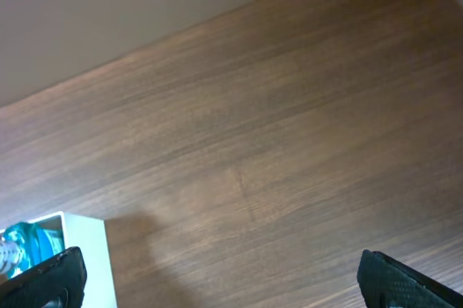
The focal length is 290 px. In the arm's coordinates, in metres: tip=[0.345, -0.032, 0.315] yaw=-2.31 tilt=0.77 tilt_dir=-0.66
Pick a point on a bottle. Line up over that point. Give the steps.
Bottle: pixel (31, 243)
Spot straight below the gripper: (246, 258)
Gap right in the picture ≈ -0.237 m
Gap up in the picture ≈ 0.013 m
Picture right, in the arm's axes = (cos(yaw), sin(yaw)) = (cos(-2.31), sin(-2.31)) = (-0.674, -0.739)
Picture up, in the arm's axes = (-sin(yaw), cos(yaw)) = (0.739, -0.674)
Move = gap right · picture right + gap up · picture up = -0.237 · (-0.674, -0.739) + 0.013 · (0.739, -0.674) = (0.169, 0.166) m
Target = tip + move = (0.345, -0.032) + (0.169, 0.166) = (0.514, 0.134) m
Distance to move = √(0.169² + 0.166²) = 0.237 m
Already lined up (within 0.02 m)? 0.237 ≥ 0.02, so no
